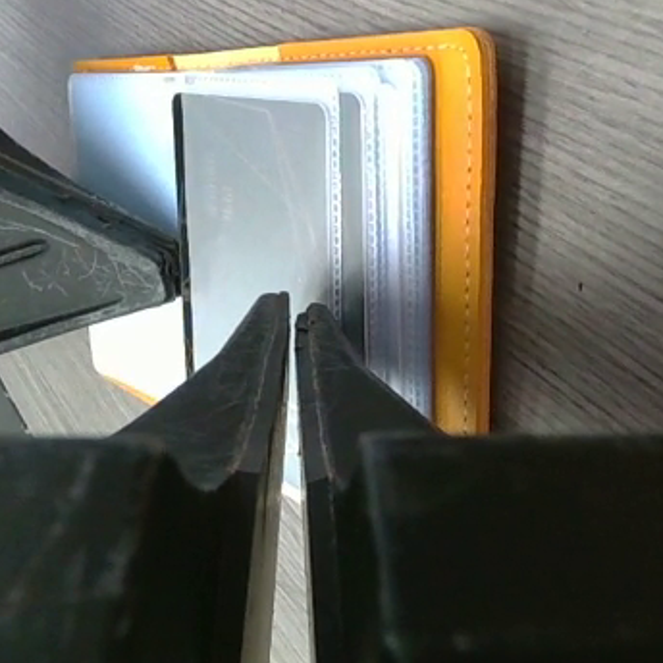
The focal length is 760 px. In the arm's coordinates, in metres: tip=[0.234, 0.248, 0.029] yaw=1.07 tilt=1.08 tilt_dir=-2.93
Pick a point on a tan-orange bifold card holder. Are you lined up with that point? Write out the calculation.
Tan-orange bifold card holder: pixel (461, 53)
Spot straight below the gripper: (361, 307)
Error right in the picture ≈ 0.033 m
Error up in the picture ≈ 0.050 m
Picture right, in the arm's axes = (cos(yaw), sin(yaw)) = (cos(1.07), sin(1.07)) = (0.480, 0.877)
Picture up, in the arm's axes = (-sin(yaw), cos(yaw)) = (-0.877, 0.480)
Move = error right * picture right + error up * picture up = 0.033 * (0.480, 0.877) + 0.050 * (-0.877, 0.480) = (-0.028, 0.053) m
Goal = tip + move = (0.234, 0.248) + (-0.028, 0.053) = (0.206, 0.301) m
Distance to move = sqrt((-0.028)^2 + 0.053^2) = 0.060 m
Lined up (within 0.02 m)? 0.060 >= 0.02, so no
